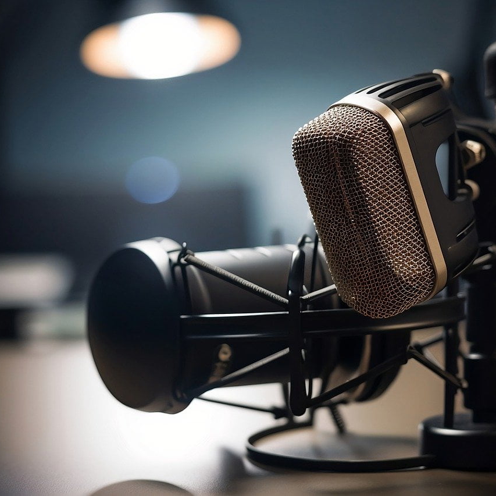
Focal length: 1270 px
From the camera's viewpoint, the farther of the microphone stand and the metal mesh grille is the microphone stand.
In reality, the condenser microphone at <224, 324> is 7.6 cm wide.
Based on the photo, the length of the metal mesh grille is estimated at 10.4 cm.
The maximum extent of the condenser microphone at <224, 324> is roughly 21.0 cm.
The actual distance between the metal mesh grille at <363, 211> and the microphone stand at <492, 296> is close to 14.7 cm.
